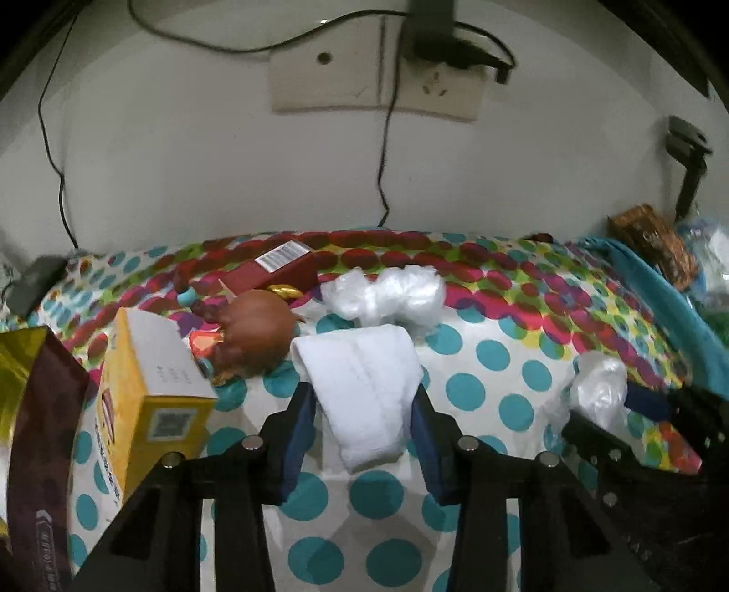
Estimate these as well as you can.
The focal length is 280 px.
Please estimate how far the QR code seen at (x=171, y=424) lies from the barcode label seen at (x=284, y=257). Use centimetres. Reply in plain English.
About 13.1 cm.

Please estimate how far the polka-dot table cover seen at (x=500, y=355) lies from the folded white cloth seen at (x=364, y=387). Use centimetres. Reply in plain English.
About 10.4 cm.

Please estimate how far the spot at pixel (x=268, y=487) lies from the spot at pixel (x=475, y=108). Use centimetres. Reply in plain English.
About 27.8 cm.

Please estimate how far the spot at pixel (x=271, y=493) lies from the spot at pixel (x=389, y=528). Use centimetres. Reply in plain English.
About 7.0 cm.

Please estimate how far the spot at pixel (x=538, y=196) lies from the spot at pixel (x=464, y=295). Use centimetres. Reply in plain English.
About 16.7 cm.

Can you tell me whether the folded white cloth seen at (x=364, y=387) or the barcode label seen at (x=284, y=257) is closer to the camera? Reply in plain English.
The folded white cloth is the nearer one.

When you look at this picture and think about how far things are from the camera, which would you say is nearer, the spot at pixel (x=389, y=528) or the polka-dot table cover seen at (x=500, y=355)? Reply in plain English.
the spot at pixel (x=389, y=528)

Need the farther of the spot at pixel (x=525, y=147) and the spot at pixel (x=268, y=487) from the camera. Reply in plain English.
The more distant is the spot at pixel (x=525, y=147).

